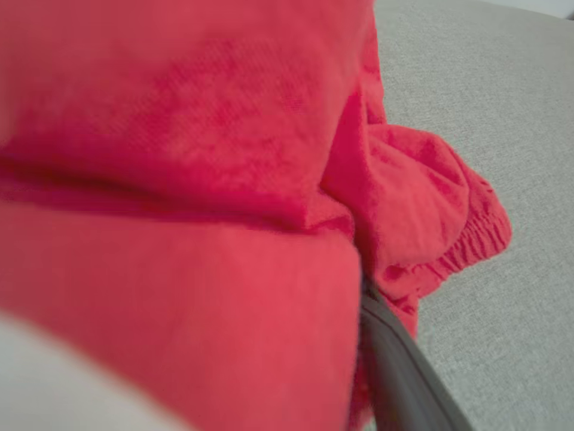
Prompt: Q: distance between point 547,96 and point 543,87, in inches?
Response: 0.4 in

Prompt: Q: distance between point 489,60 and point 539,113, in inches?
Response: 2.1 in

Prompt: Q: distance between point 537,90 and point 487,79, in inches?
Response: 2.2 in

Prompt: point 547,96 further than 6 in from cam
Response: yes

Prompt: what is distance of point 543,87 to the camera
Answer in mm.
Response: 231 mm

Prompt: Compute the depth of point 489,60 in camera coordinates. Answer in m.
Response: 0.224 m

